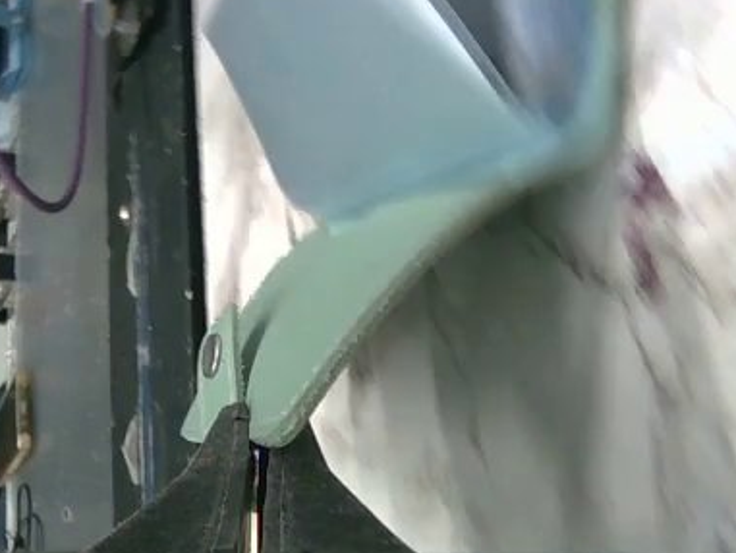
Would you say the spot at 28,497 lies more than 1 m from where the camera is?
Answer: no
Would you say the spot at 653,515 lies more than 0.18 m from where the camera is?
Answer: no
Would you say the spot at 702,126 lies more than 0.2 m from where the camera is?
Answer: no
